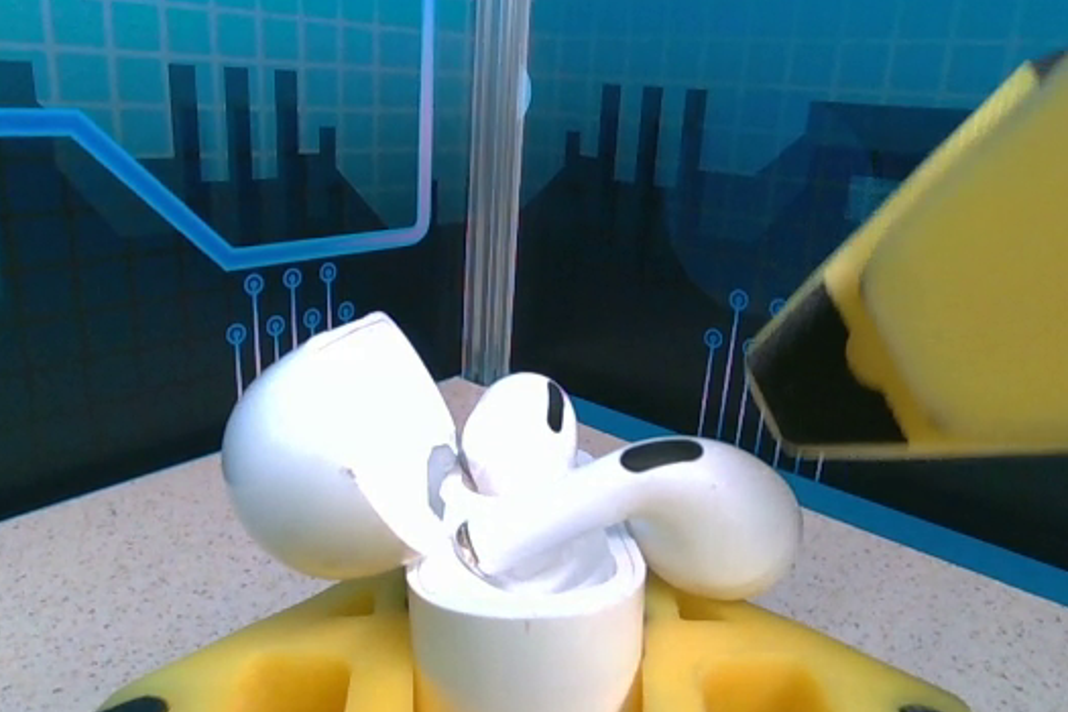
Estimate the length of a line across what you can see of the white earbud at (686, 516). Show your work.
True span ≈ 3.0 cm
Opposite edges: (499, 498), (801, 528)
Span in the image = √((801 − 499)² + (528 − 498)²) = 303 px
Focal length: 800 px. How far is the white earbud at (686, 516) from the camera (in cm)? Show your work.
Depth = focal length × true span / span in the image = 800 × 3.0 / 303 = 7.9 cm
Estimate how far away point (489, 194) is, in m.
0.80
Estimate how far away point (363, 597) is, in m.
0.08
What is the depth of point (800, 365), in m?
0.09
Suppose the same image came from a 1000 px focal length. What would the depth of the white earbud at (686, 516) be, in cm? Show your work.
Depth = focal length × true span / span in the image = 1000 × 3.0 / 303 = 9.9 cm
